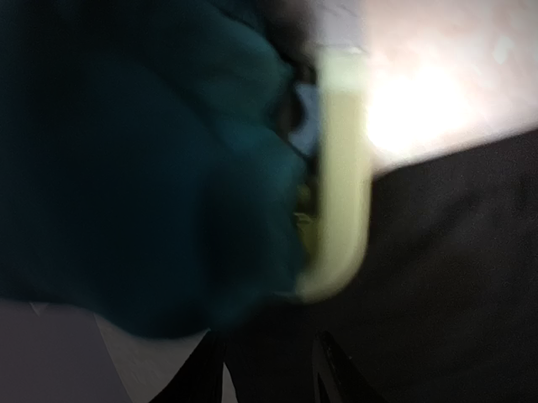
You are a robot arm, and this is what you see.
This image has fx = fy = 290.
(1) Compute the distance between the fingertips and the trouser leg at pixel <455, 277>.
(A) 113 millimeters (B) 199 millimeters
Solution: (A)
